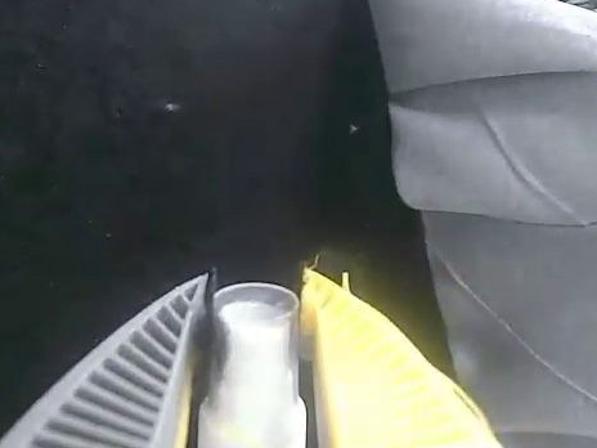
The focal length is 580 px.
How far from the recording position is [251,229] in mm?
373

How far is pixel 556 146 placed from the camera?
1.178ft

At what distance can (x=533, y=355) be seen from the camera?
17.53 inches

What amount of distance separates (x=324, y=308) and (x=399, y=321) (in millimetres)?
358

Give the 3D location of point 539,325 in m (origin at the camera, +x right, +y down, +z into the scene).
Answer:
(0.176, 0.073, 0.431)

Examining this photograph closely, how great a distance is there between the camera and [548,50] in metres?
0.348

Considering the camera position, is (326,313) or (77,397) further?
(326,313)

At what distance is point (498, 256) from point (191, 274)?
23.9cm

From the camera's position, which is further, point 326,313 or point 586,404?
point 586,404

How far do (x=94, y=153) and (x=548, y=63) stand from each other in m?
0.266

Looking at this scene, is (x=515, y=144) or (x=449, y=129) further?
(x=449, y=129)

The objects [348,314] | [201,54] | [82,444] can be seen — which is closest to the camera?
[82,444]

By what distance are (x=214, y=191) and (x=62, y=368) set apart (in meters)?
0.131

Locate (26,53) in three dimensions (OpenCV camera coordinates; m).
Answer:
(-0.133, -0.083, 0.285)

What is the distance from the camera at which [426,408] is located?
0.093 metres

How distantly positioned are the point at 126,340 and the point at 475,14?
36.2 centimetres

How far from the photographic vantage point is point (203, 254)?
0.344m

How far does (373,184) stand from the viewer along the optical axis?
467 mm

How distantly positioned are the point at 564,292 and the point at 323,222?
0.560 ft

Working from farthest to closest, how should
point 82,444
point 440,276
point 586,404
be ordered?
point 440,276
point 586,404
point 82,444

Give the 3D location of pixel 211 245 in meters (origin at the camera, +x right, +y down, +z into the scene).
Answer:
(-0.052, 0.013, 0.349)

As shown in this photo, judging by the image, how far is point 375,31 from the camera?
49.5 centimetres

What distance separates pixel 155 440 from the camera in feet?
0.289
